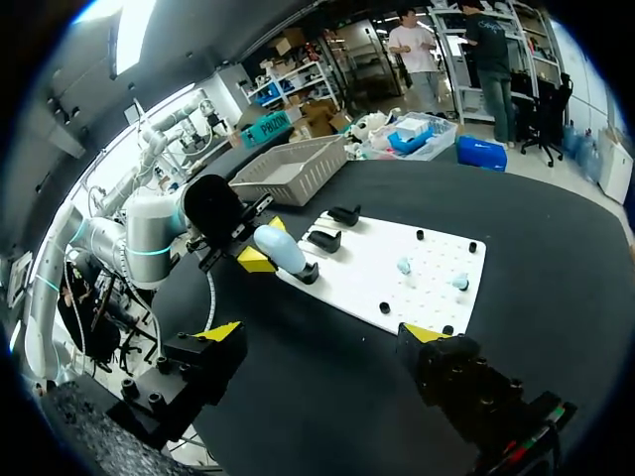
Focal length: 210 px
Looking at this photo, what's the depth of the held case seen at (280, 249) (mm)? 179
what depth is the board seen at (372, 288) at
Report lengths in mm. 262
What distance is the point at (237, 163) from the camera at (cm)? 123.5
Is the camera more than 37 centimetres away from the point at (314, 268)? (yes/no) no
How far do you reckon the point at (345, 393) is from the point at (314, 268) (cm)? 16.5
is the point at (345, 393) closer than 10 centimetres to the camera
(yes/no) no
